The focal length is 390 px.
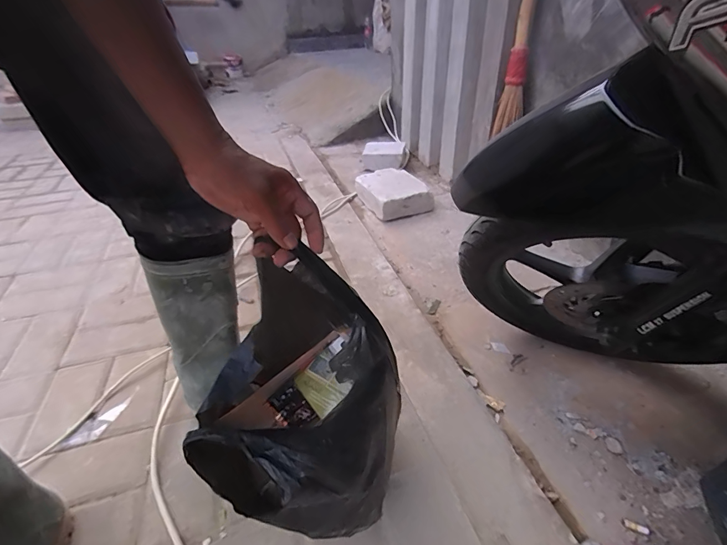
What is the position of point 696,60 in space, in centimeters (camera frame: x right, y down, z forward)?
(19.7, -12.6, 23.4)

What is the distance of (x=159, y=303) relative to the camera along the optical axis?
1.681 feet

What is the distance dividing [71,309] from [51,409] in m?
0.290

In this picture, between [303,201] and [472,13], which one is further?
[472,13]

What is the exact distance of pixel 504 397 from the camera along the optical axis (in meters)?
0.708

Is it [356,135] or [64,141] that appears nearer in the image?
[64,141]

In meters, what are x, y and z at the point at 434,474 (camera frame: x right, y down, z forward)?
(0.108, 0.306, 0.596)

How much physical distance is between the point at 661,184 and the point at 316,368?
38.8 centimetres

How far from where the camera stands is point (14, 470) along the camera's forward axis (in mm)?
482

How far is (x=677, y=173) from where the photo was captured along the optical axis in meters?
0.313

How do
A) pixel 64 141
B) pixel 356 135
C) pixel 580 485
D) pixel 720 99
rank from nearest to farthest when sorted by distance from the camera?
pixel 720 99 → pixel 64 141 → pixel 580 485 → pixel 356 135

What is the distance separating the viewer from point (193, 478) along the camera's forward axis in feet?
1.932

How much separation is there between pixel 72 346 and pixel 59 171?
3.761ft

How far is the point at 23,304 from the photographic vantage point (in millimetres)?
932

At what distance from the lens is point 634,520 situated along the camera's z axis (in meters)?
0.535

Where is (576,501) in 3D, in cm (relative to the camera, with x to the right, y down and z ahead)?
(30.4, 32.7, 56.3)

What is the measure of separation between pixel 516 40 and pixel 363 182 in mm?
578

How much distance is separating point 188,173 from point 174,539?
47.9 centimetres

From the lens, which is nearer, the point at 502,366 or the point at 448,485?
the point at 448,485

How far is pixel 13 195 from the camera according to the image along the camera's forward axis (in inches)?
56.05

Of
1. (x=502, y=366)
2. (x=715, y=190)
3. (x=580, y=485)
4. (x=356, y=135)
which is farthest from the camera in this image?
(x=356, y=135)

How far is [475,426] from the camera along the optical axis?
65.6 centimetres

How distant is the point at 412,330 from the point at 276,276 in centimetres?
41.8
